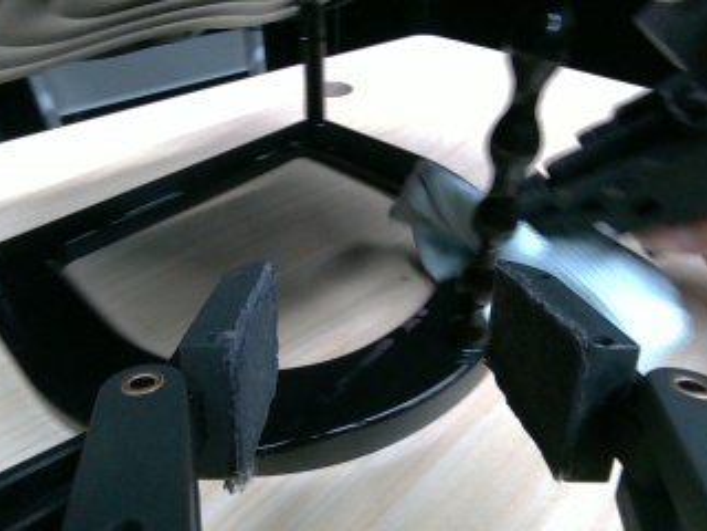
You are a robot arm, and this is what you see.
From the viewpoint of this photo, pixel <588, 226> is 21 cm away.
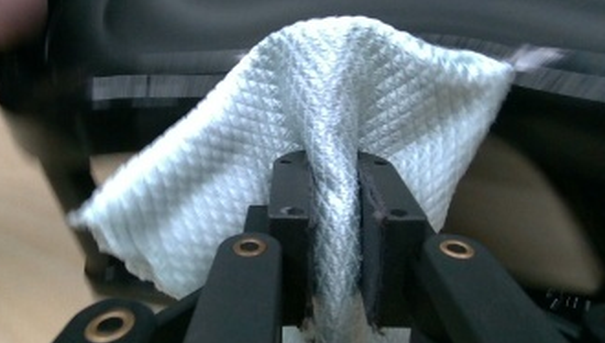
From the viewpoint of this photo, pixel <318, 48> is 9 cm away.
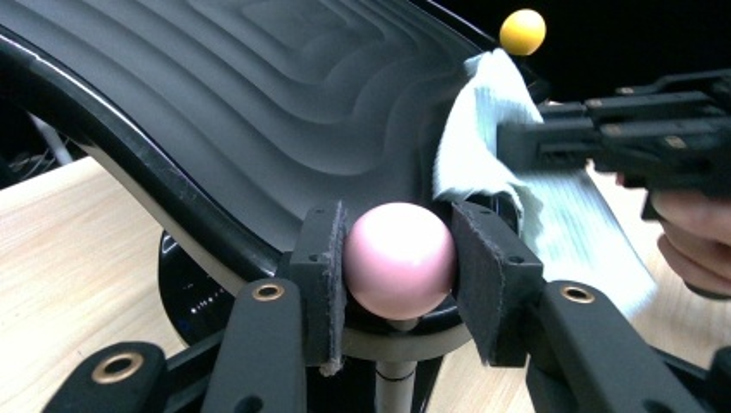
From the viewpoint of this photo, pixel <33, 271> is 27 cm away.
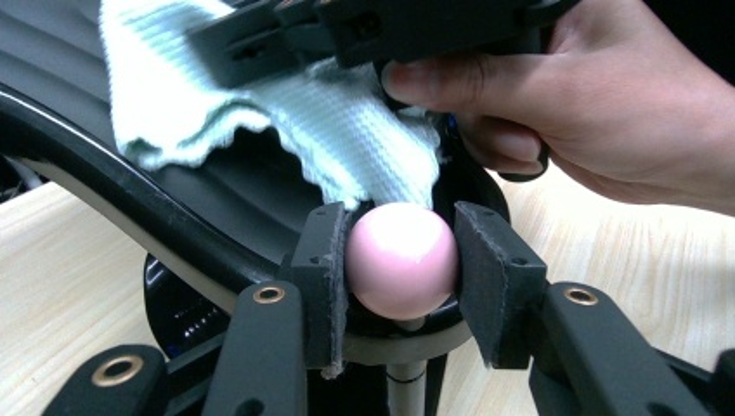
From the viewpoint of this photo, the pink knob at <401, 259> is 8 cm away.
